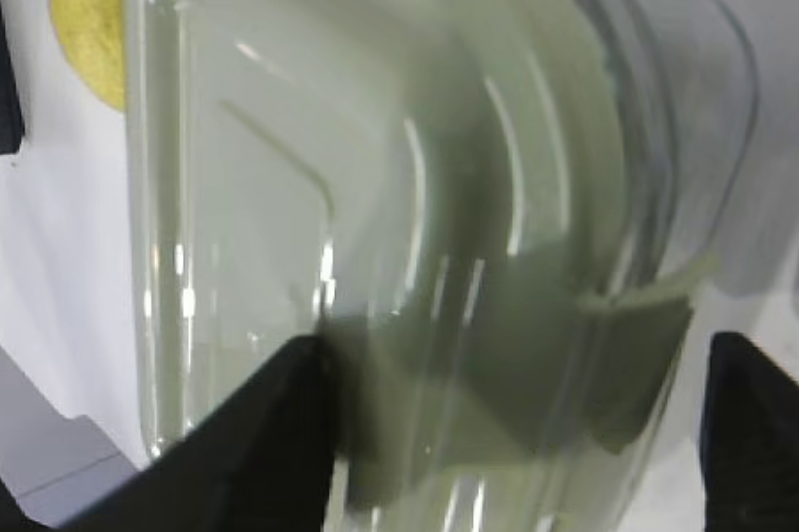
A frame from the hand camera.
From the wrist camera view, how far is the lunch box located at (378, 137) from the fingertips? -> Roughly 4.5 centimeters.
